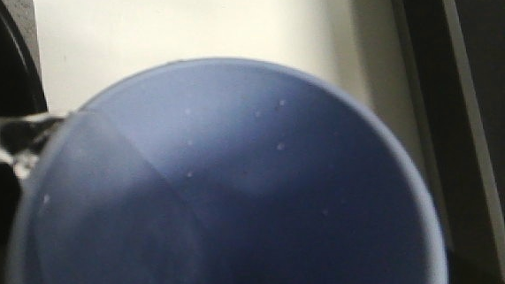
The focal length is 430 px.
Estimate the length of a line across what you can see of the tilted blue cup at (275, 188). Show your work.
Actual size ≈ 8.0 cm
Edges: (22, 188), (426, 188)
Apparent size = 426 - 22 = 404 px
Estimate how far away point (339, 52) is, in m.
0.311
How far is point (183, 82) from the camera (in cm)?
10.2
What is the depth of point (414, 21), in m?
0.245
